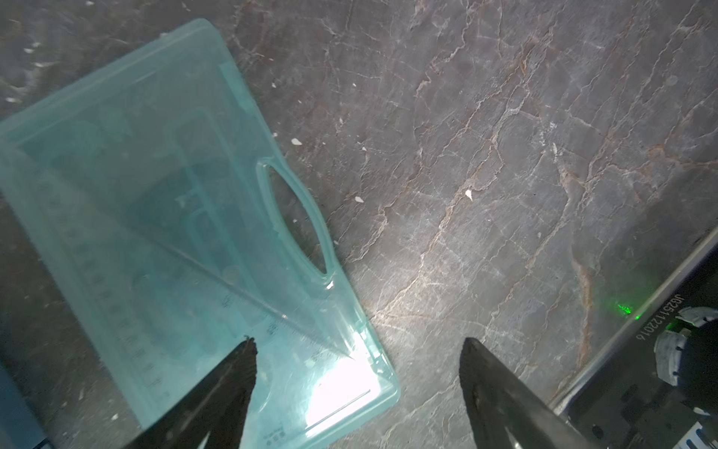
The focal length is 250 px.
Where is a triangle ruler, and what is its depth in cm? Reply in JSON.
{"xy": [217, 296], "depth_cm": 16.9}
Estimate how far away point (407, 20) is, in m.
0.170
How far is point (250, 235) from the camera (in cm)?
16.9
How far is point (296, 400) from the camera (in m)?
0.176
